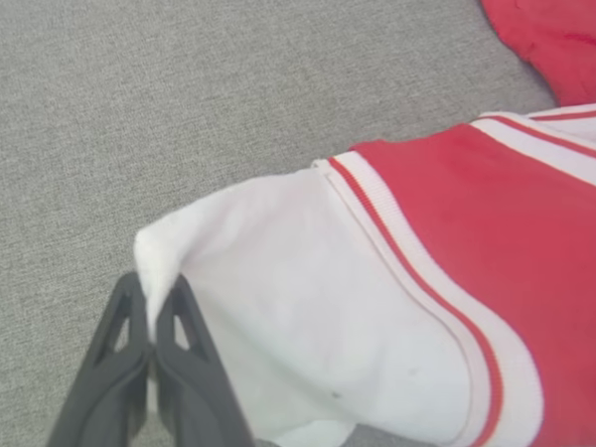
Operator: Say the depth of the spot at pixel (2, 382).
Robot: approximately 17.1 centimeters
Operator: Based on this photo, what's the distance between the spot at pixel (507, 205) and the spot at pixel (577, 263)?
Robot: approximately 3.3 centimeters
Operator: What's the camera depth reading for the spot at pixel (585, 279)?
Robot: approximately 21.3 centimeters
